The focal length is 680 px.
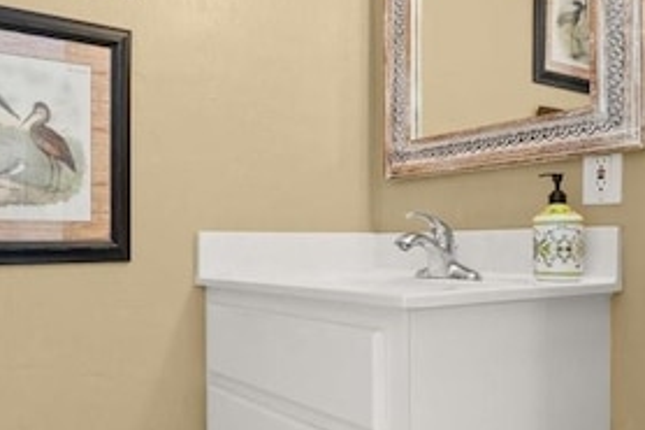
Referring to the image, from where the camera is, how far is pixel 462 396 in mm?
1134

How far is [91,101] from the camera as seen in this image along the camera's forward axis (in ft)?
4.52

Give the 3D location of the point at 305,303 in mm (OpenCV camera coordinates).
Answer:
(-37, 160, 1231)

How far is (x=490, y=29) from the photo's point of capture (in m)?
1.63

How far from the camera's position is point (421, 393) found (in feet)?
3.54

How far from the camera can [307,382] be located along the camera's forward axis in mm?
1212

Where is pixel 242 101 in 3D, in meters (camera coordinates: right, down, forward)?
(-0.20, -0.27, 1.64)

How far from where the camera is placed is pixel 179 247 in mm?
1520

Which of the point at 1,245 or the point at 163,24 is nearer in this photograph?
the point at 1,245

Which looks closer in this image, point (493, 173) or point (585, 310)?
point (585, 310)

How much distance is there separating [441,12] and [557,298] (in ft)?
2.59

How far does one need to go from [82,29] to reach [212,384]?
824 millimetres

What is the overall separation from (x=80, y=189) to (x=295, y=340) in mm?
546

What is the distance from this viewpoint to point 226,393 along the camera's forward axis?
146 centimetres

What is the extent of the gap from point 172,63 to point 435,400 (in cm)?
92

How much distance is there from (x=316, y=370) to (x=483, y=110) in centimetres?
76

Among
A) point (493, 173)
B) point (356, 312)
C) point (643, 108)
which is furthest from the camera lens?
point (493, 173)

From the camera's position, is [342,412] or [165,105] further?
[165,105]

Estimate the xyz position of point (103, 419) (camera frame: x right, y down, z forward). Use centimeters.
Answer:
(-47, 44, 140)

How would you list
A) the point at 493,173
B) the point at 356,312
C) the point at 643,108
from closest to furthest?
1. the point at 356,312
2. the point at 643,108
3. the point at 493,173

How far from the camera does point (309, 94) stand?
1.77 meters

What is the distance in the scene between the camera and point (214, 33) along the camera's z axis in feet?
5.24

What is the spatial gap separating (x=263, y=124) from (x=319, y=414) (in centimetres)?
76
